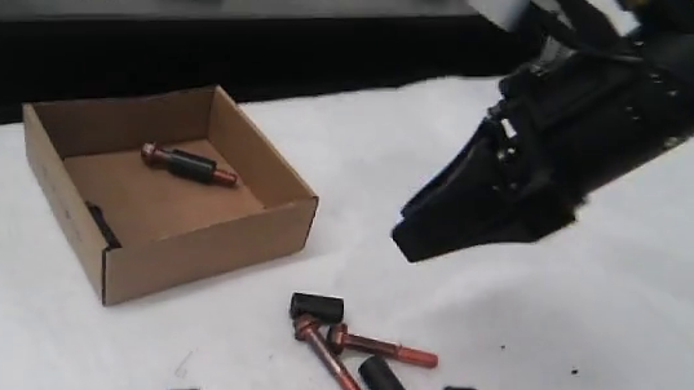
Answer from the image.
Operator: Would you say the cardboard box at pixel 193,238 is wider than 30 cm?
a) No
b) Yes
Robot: a
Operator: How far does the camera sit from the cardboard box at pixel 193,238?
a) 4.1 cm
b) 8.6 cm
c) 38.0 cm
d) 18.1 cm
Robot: c
